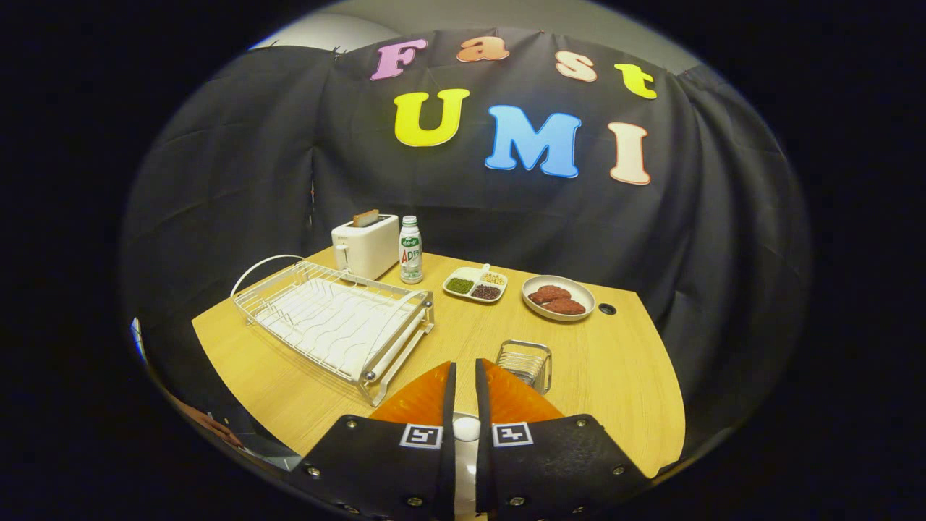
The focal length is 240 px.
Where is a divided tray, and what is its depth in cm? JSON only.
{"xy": [475, 284], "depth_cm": 64.2}
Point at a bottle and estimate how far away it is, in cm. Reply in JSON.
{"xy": [410, 250], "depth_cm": 58.8}
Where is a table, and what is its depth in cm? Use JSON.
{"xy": [614, 376], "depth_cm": 33.9}
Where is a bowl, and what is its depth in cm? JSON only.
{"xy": [559, 297], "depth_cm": 59.4}
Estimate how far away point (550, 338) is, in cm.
46.1
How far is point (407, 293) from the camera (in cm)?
45.9
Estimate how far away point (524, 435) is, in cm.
6.1
